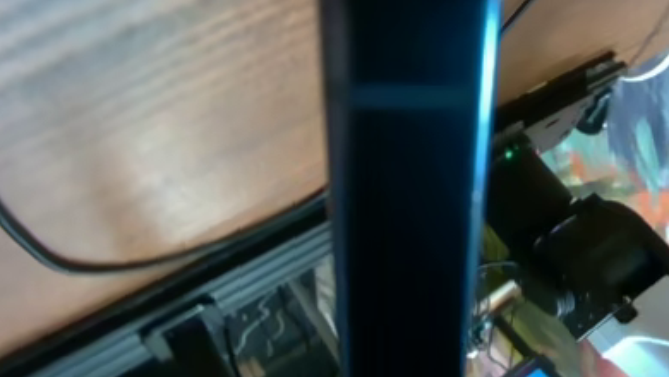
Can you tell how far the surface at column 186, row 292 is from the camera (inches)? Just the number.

13.4

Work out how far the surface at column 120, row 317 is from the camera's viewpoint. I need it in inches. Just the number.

13.0

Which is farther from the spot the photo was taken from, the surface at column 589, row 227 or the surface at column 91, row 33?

surface at column 589, row 227

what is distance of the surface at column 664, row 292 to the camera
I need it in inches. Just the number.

12.7

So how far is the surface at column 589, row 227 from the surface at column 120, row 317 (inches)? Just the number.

11.4

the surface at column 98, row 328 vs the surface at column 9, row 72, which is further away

surface at column 98, row 328

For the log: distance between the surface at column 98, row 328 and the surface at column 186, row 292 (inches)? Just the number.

1.9

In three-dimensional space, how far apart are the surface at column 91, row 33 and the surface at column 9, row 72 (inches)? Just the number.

1.1

